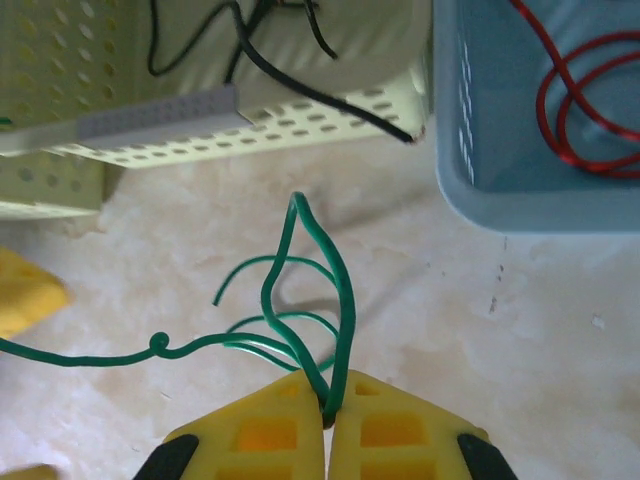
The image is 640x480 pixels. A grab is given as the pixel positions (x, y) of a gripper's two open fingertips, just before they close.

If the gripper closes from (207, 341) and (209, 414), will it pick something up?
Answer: No

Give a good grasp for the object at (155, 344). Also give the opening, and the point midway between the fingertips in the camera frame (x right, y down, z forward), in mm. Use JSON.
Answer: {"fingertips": [[192, 304], [204, 374]], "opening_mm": 37, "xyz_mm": [-65, 51, 209]}

